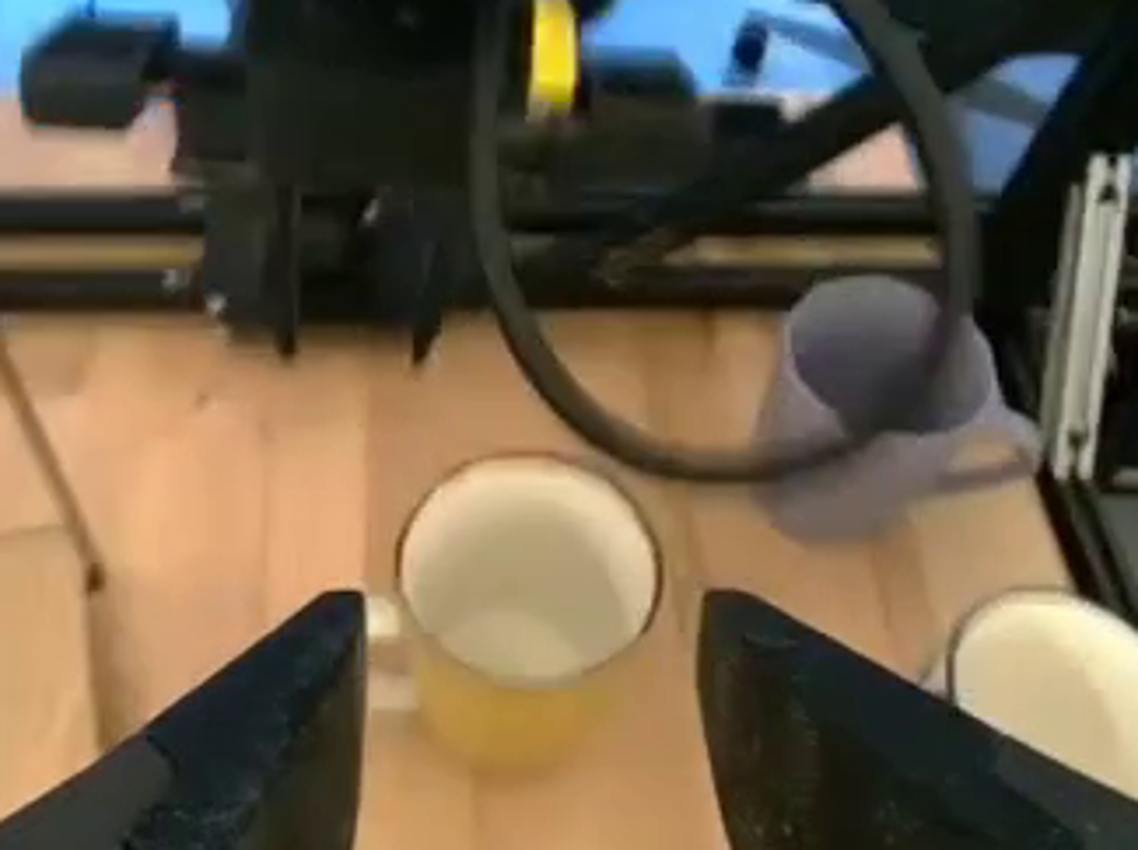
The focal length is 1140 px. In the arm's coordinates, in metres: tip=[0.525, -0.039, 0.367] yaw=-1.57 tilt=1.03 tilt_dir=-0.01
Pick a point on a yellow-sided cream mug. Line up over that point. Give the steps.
Yellow-sided cream mug: at (516, 606)
Spot straight below the gripper: below the picture
Error right in the picture ~ 0.032 m
Error up in the picture ~ 0.179 m
Picture right, in the arm's axes = (cos(yaw), sin(yaw)) = (cos(-1.57), sin(-1.57)) = (0.001, -1.000)
Picture up, in the arm's axes = (-sin(yaw), cos(yaw)) = (1.000, 0.001)
Move = error right * picture right + error up * picture up = 0.032 * (0.001, -1.000) + 0.179 * (1.000, 0.001) = (0.179, -0.032) m
Goal = tip + move = (0.525, -0.039) + (0.179, -0.032) = (0.704, -0.071) m
Distance to move = sqrt(0.179**2 + (-0.032)**2) = 0.182 m
Lined up to begin with (within 0.02 m)? 0.182 >= 0.02, so no
